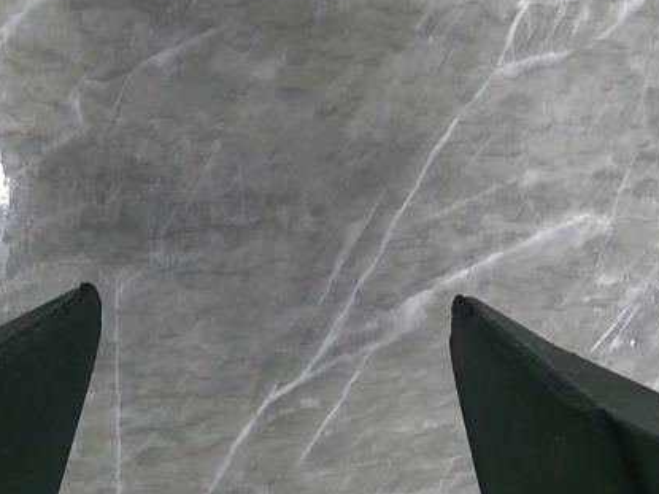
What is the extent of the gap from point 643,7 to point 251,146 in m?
0.152

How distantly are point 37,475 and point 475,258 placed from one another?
178 mm

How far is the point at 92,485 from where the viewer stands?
0.231 meters

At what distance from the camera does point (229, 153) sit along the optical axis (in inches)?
7.79

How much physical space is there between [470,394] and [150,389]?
0.132 metres

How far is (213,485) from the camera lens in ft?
0.821

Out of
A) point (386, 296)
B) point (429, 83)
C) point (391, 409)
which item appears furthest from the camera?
point (391, 409)

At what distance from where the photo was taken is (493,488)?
0.120 meters

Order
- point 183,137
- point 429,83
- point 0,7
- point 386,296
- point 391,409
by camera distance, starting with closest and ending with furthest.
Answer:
point 0,7, point 183,137, point 429,83, point 386,296, point 391,409

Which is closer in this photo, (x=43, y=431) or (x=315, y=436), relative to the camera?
(x=43, y=431)

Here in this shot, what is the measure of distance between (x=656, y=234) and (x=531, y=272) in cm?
6.3

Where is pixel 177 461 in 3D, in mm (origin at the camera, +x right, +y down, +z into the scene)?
(-59, 83, 240)

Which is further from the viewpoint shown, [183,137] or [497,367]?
[183,137]

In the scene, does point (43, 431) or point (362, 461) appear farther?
point (362, 461)

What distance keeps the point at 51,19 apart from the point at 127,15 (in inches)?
0.82

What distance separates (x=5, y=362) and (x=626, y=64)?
229 mm

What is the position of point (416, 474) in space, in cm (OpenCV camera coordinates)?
(3.9, 10.3, 28.5)

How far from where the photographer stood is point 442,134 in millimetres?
221

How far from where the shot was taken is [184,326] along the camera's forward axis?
21.7 cm

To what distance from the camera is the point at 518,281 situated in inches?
10.20

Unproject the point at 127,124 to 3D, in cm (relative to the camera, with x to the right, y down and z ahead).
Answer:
(-6.1, -3.7, 18.4)

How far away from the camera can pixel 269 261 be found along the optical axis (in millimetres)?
218

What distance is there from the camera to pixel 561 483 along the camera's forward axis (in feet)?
0.293
